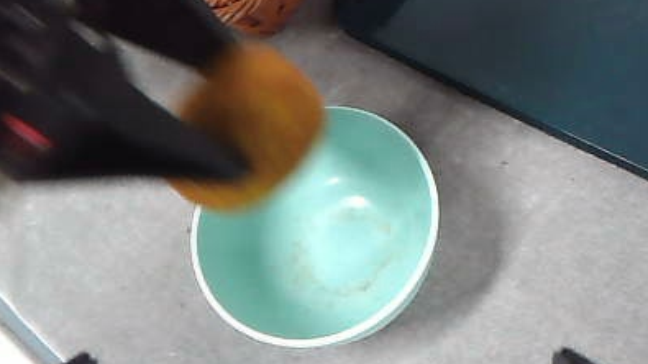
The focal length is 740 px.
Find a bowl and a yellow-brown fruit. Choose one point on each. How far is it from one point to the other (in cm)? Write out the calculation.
Bowl: pixel (319, 232), depth ≈ 39.7 cm
Yellow-brown fruit: pixel (253, 123), depth ≈ 26.0 cm
Difference across the image ≈ 5.0 cm
Depth difference = 39.7 − 26.0 = 13.7 cm
Straight-line distance = √(difference across the image² + depth difference²) = √(5.0² + 13.7²) = 14.6 cm
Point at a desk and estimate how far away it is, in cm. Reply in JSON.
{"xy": [574, 317], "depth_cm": 34.2}
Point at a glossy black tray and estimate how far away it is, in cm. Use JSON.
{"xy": [607, 4], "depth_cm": 39.9}
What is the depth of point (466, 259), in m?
0.368
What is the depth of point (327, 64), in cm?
44.1
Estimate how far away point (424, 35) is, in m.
0.426
